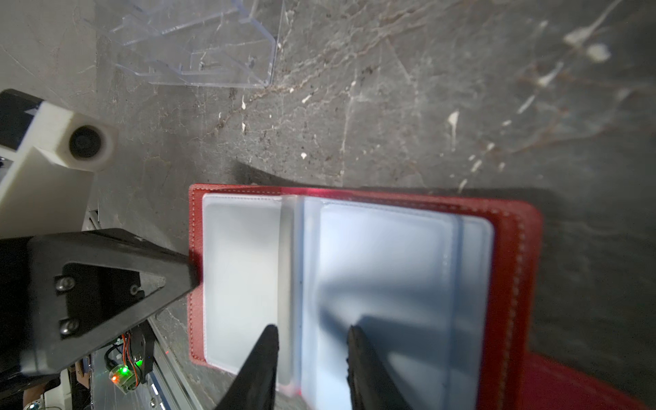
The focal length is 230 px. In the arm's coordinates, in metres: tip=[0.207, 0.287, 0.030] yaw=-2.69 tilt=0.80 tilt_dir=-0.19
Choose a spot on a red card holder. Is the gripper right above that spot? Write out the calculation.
Red card holder: at (513, 217)
Where the gripper would land: (325, 326)
Gap right in the image ~ 0.063 m
Gap up in the image ~ 0.048 m
Image right, in the arm's axes = (cos(yaw), sin(yaw)) = (cos(-2.69), sin(-2.69)) = (-0.900, -0.436)
Image up, in the arm's axes = (-sin(yaw), cos(yaw)) = (0.436, -0.900)
Move = gap right * image right + gap up * image up = 0.063 * (-0.900, -0.436) + 0.048 * (0.436, -0.900) = (-0.036, -0.071) m
Target = tip + move = (0.207, 0.287) + (-0.036, -0.071) = (0.171, 0.216) m
Length of the move = sqrt((-0.036)**2 + (-0.071)**2) = 0.080 m
Lined up (within 0.02 m)? 0.080 >= 0.02, so no
